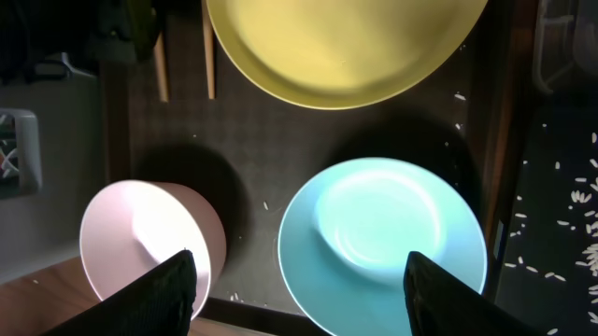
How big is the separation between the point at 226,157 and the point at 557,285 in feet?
0.81

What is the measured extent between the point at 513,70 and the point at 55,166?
33.7 cm

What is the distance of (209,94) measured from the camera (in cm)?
24.2

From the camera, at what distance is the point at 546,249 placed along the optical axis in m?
0.20

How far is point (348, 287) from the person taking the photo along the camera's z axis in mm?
222

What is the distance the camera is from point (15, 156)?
224 mm

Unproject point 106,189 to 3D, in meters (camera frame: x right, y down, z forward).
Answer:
(-0.142, 0.017, 0.225)

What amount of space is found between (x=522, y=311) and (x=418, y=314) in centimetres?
17.8

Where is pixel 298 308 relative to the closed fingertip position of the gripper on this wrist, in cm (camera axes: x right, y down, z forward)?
(0.2, 8.1, 15.2)

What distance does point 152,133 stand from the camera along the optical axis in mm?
263

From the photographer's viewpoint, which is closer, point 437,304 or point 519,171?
point 437,304

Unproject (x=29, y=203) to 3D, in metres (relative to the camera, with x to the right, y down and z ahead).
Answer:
(-0.202, 0.028, 0.227)

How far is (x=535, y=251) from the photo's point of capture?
19.6 centimetres

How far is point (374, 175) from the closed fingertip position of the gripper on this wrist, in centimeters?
13.3

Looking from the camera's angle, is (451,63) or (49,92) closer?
(451,63)

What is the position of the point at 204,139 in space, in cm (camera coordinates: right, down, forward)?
(-7.6, -2.3, 25.0)

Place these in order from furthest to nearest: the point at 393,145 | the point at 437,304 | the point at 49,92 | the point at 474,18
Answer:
the point at 49,92, the point at 393,145, the point at 474,18, the point at 437,304

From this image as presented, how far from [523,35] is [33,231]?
0.37 m

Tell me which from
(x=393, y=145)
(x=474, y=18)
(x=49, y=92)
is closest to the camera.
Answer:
(x=474, y=18)

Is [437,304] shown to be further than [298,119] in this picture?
No

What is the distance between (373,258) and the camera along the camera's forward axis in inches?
8.80

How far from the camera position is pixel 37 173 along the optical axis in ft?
0.76

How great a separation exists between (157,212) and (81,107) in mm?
108

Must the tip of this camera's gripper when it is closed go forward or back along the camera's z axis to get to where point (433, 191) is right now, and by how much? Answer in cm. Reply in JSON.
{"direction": "forward", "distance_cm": 9.6}

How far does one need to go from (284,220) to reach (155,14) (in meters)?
0.17

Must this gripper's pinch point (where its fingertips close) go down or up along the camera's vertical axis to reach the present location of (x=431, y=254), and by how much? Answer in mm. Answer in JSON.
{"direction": "down", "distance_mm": 26}

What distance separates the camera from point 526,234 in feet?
0.65
